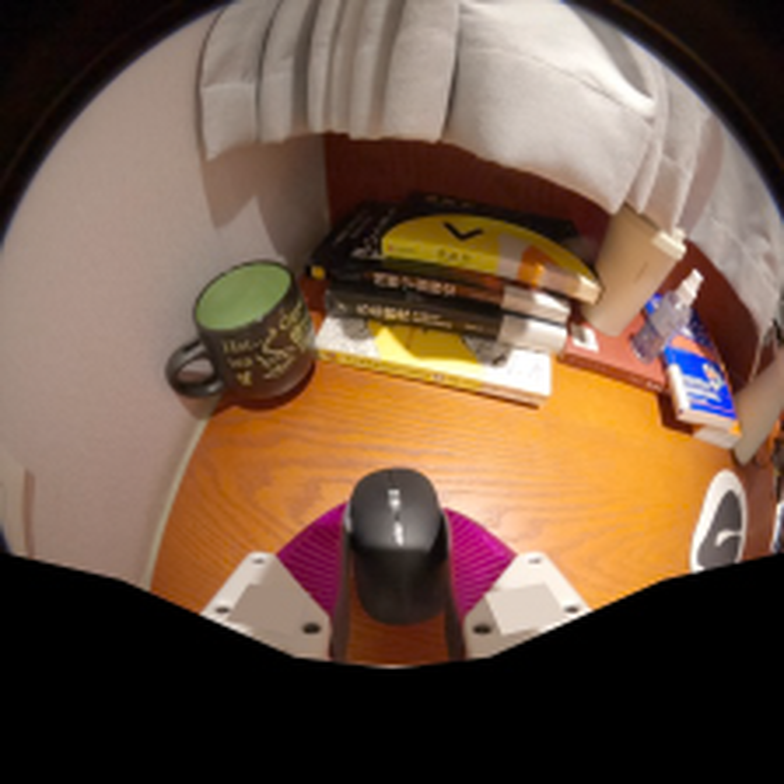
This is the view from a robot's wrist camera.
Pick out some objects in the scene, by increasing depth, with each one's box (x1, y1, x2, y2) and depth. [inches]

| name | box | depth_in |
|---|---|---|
| black mug | [164, 259, 315, 399] | 7.1 |
| book | [308, 259, 570, 322] | 9.1 |
| book | [382, 196, 602, 301] | 9.8 |
| book | [315, 315, 553, 406] | 10.2 |
| book | [326, 284, 567, 354] | 10.3 |
| book | [560, 315, 668, 392] | 10.7 |
| book | [308, 196, 598, 301] | 10.8 |
| book | [399, 192, 584, 256] | 11.7 |

